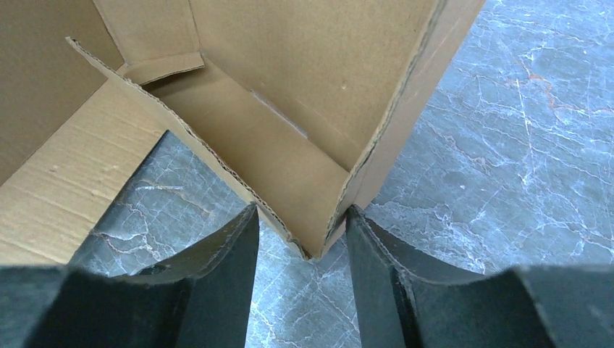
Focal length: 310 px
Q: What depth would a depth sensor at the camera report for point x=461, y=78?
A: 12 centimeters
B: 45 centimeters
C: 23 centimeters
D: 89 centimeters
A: C: 23 centimeters
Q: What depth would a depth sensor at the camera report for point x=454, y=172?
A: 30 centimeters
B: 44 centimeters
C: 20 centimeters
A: C: 20 centimeters
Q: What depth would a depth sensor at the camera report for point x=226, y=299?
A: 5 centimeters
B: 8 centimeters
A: B: 8 centimeters
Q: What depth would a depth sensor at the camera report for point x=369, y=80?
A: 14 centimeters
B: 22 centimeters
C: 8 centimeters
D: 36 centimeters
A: A: 14 centimeters
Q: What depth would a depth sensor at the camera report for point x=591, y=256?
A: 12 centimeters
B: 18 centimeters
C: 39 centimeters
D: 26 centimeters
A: B: 18 centimeters
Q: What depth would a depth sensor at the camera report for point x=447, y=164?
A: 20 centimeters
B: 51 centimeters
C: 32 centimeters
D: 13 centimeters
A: A: 20 centimeters
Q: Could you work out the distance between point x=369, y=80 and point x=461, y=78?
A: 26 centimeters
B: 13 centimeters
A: B: 13 centimeters
